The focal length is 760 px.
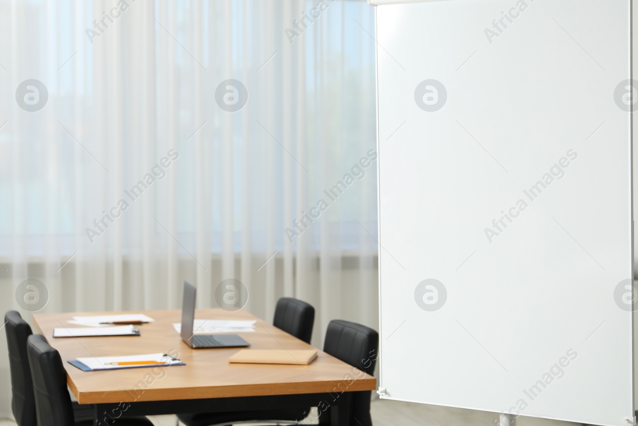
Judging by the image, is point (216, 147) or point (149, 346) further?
point (216, 147)

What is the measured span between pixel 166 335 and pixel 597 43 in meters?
2.15

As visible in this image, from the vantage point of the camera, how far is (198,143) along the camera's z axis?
16.1 feet

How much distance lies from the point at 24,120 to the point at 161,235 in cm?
108

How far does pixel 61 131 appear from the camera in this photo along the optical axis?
472 cm

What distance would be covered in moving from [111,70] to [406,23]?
9.75 ft

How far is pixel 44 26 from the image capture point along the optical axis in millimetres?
4687

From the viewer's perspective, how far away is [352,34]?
5.13 meters

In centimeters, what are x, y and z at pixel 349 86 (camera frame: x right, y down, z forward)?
(21, -86, 514)

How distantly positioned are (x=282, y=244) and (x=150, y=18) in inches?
66.3

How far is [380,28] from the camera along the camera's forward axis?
2.30 meters

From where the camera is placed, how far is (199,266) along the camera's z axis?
16.2ft

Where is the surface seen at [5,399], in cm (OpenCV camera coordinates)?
(-190, 113, 468)

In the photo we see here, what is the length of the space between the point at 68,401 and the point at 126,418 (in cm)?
99

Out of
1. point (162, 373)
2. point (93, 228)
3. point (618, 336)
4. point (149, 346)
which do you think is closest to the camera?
point (618, 336)

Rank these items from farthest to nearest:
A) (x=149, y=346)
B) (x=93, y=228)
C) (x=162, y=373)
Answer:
(x=93, y=228) > (x=149, y=346) > (x=162, y=373)

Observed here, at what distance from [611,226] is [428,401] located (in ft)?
2.37

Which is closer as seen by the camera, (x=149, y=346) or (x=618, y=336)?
(x=618, y=336)

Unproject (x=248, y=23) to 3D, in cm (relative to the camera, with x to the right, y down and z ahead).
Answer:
(-46, -124, 497)

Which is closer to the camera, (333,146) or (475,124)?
(475,124)

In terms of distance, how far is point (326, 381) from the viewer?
95.9 inches

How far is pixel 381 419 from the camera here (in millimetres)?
4578

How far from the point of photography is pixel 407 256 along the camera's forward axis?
2238 mm
